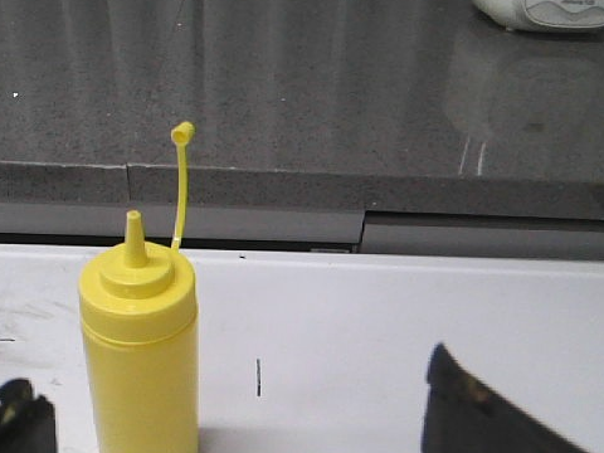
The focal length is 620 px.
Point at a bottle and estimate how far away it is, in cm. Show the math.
Position in the image: (139, 285)
Edges: (82, 316), (197, 314)
Size in pixels = √((197 − 82)² + (316 − 314)²) = 115 px
Real size ≈ 5.8 cm
Distance from the camera = focal length × real size ÷ size in pixels = 620 × 5.8 ÷ 115 = 31.3 cm
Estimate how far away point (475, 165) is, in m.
0.57
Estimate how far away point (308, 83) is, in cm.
71.9
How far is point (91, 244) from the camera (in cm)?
61.5
